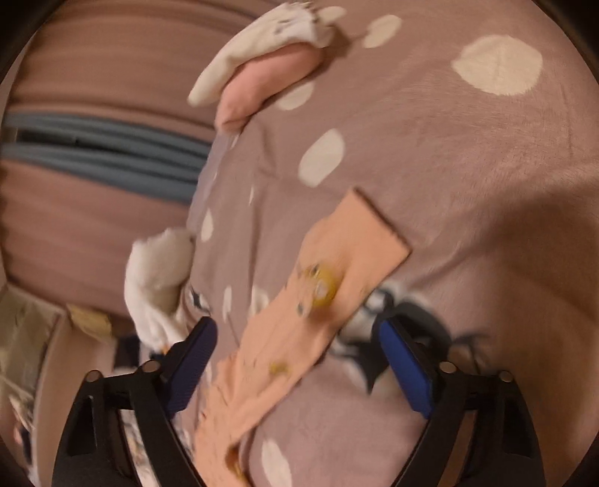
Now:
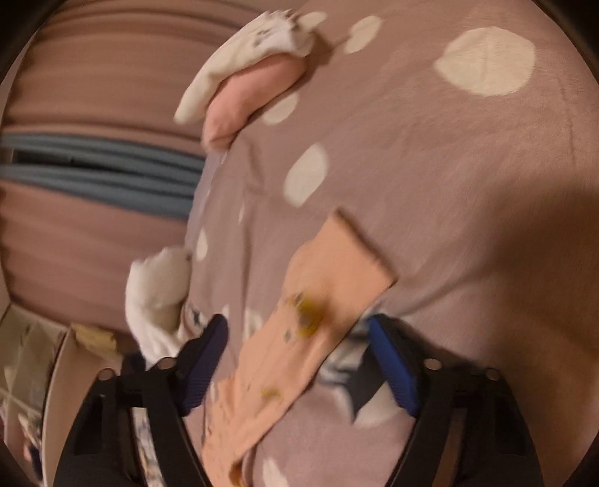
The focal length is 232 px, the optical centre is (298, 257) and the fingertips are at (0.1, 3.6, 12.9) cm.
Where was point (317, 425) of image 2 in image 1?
[326, 400]
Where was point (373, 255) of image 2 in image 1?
[390, 229]
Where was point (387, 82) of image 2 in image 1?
[404, 77]
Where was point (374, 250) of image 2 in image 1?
[391, 224]
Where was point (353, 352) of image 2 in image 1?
[366, 324]
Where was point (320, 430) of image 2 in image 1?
[329, 405]
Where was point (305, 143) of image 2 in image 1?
[321, 128]
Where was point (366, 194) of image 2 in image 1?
[382, 176]
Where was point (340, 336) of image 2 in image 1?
[354, 308]
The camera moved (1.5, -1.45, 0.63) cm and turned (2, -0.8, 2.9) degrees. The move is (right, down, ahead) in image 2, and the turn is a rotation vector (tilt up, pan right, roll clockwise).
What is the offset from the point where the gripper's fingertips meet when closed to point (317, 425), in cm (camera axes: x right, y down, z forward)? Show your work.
Match in image 1: (326, 400)
Lens distortion: too large to triangulate
Depth by eye ≈ 14.6 cm
Right of the camera ≈ 1.4 cm
Down from the camera ≈ 13.2 cm
From the fingertips = (right, down, depth) - fingertips = (1.4, 13.2, 14.6) - (0.1, 3.6, 12.9) = (1.3, 9.6, 1.7) cm
If I closed now, would that point be between the fingertips? no
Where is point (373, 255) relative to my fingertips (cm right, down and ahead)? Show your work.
Match in image 1: (390, 229)
Lens distortion: small
Without the rotation = (390, 229) rotated by (-2, 0.8, -2.9) degrees = (392, 232)
Parallax in y = 232 - 255 = -23 px
Pixels from centre = 232 - 257 = -25 px
Depth = (focal length × move down - pixels from centre × move ahead) / parallax = (232 × (-1.45) - (-25) × 0.63) / (-23) = (-336.4 - (-15.75)) / (-23) = -320.65 / (-23) = 13.9 cm
Right of the camera = (x - centre x) × depth / focal length = (373 - 298) × 13.9 / 232 = 4.5 cm
Down from the camera = (y - centre y) × depth / focal length = (255 - 257) × 13.9 / 232 = -0.1 cm
From the fingertips = (right, down, depth) - fingertips = (4.5, -0.1, 13.9) - (0.1, 3.6, 12.9) = (4.4, -3.7, 1.0) cm
If I closed now, would that point be between the fingertips? no
